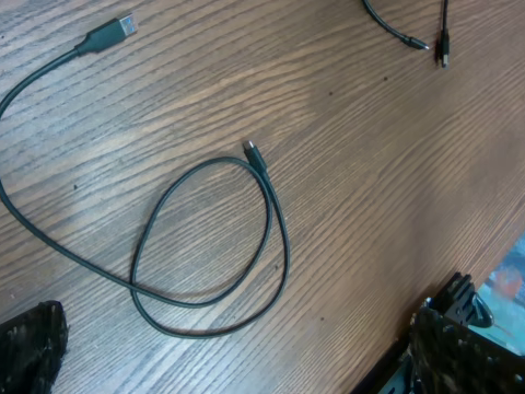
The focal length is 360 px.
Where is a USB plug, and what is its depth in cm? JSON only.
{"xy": [106, 36], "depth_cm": 25.3}
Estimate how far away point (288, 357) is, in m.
0.359
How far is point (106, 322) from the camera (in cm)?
27.0
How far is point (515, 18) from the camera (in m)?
0.554
